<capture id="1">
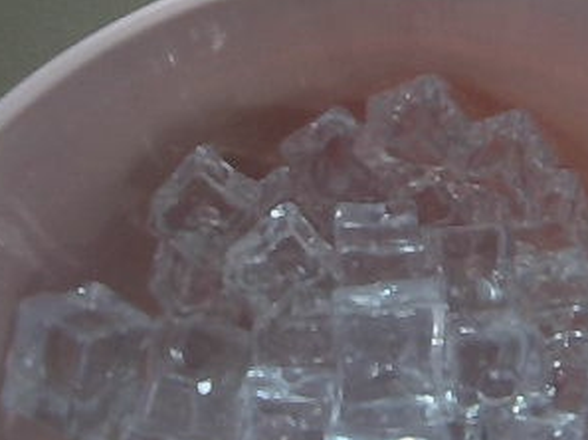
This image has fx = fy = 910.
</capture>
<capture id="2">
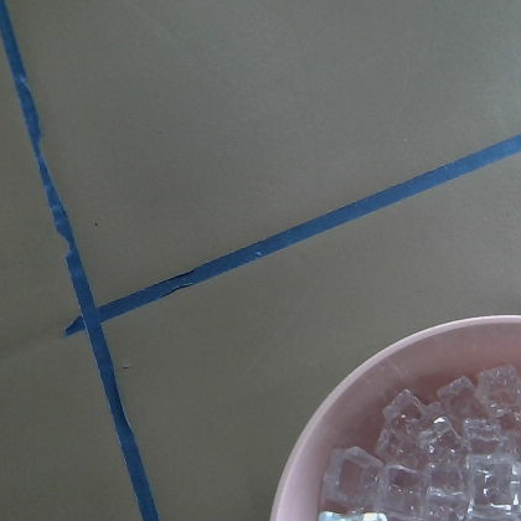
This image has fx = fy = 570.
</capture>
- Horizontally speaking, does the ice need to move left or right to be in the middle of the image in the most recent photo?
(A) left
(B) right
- (A) left
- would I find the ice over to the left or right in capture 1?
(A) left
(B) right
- (A) left
